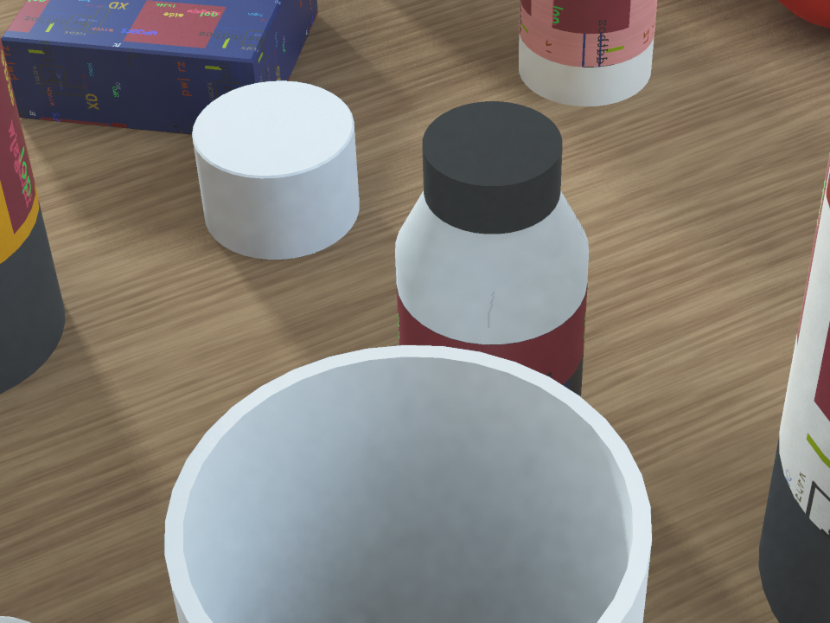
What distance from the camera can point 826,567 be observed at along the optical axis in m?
0.343

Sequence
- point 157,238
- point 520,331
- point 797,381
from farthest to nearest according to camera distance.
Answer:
point 157,238 → point 520,331 → point 797,381

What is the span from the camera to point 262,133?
0.463m

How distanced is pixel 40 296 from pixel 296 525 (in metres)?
0.146

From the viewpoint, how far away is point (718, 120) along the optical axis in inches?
20.16

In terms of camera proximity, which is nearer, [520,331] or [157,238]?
[520,331]

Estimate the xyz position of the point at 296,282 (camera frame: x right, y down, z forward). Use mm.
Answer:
(-33, -8, 462)

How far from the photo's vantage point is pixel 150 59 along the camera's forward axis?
49.6 cm

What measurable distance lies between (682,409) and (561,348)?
66 millimetres

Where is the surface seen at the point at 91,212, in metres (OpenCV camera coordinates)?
(-0.097, -0.030, 0.488)

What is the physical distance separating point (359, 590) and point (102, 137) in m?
0.228

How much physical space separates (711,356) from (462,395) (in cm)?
15.4

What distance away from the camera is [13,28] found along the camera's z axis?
50.6 centimetres

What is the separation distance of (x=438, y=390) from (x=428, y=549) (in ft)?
0.151

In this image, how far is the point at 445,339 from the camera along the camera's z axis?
1.189ft

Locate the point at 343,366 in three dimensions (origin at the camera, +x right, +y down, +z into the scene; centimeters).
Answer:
(-1.3, 1.0, 29.3)

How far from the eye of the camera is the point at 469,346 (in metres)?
0.361

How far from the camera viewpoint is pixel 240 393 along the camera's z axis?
1.412ft

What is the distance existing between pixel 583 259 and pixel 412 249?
0.038 metres

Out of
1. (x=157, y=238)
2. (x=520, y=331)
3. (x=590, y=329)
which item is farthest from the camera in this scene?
(x=157, y=238)

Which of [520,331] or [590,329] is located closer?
[520,331]

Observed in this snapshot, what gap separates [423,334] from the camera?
36.7cm

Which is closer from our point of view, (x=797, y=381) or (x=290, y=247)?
(x=797, y=381)
